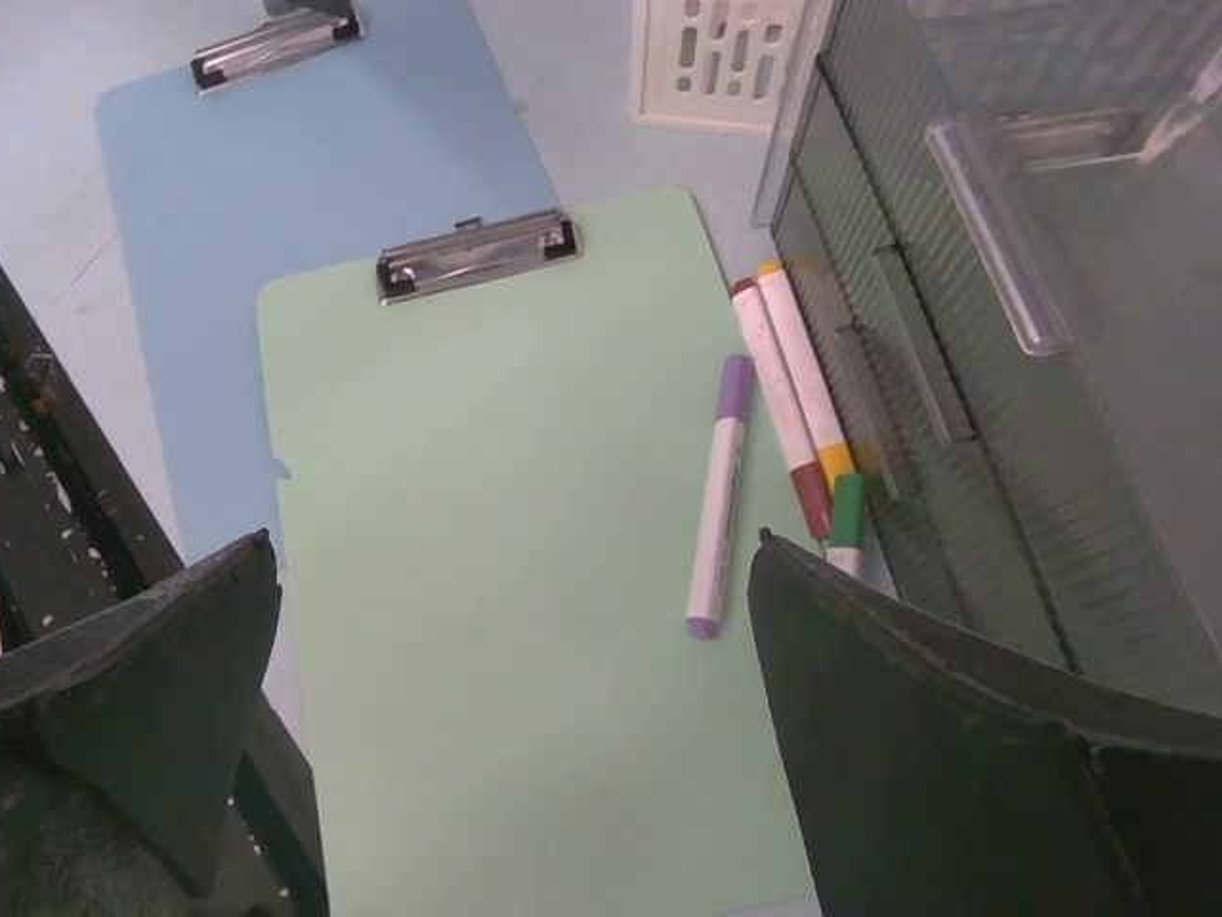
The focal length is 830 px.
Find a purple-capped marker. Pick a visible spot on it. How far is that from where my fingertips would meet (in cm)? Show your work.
Where the fingertips would meet: pixel (511, 552), depth ≈ 14.9 cm
Purple-capped marker: pixel (707, 593), depth ≈ 32.5 cm
Forward = object depth - fingertip depth = 32.5 - 14.9 = 17.6 cm
Right of the fingertips ≈ 7.5 cm
Down from the fingertips ≈ 3.6 cm
Total distance = √(forward² + right² + down²) = √(17.6² + 7.5² + 3.6²) = 19.5 cm
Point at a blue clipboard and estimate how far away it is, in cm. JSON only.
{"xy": [331, 161], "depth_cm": 43.4}
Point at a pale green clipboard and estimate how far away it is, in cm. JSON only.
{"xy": [545, 749], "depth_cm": 31.8}
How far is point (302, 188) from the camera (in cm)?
42.9
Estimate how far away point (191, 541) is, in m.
0.365
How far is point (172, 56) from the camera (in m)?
0.474
